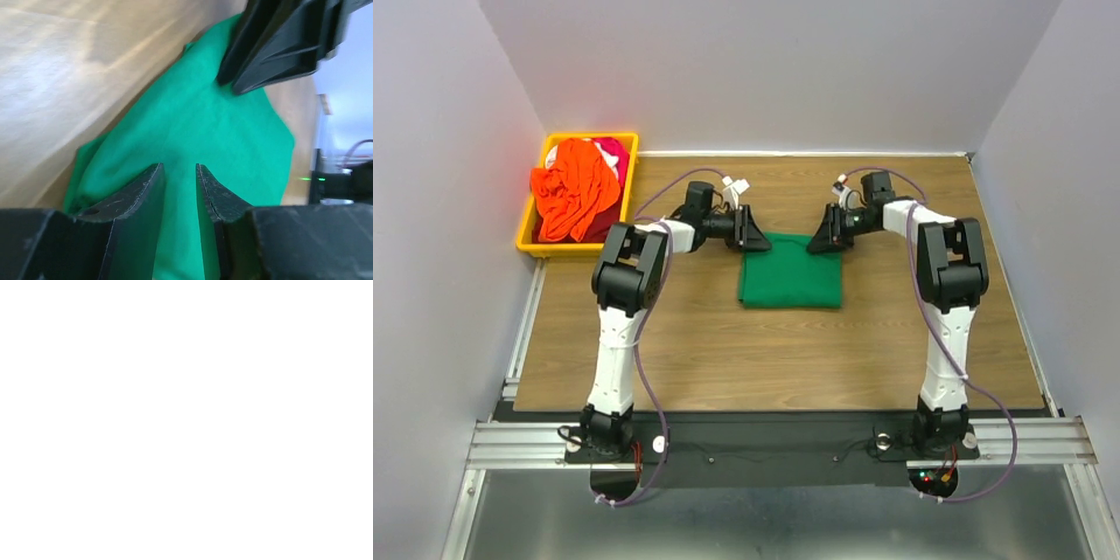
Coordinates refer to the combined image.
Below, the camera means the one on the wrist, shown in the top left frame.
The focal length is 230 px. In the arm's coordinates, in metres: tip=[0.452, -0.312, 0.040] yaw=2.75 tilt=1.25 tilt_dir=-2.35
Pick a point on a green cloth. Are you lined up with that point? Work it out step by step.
Green cloth: at (233, 134)
Spot straight below the gripper: (169, 168)
Offset right in the image ≈ 0.079 m
Offset up in the image ≈ 0.036 m
Image right, in the arm's axes = (cos(yaw), sin(yaw)) = (cos(2.75), sin(2.75)) = (-0.924, 0.382)
Image up, in the arm's axes = (-sin(yaw), cos(yaw)) = (-0.382, -0.924)
Move = offset right × image right + offset up × image up = 0.079 × (-0.924, 0.382) + 0.036 × (-0.382, -0.924) = (-0.087, -0.003) m
Target = tip + move = (0.452, -0.312) + (-0.087, -0.003) = (0.365, -0.315) m
Length of the move = √((-0.087)² + (-0.003)²) = 0.087 m
Lined up (within 0.02 m)? 0.087 ≥ 0.02, so no
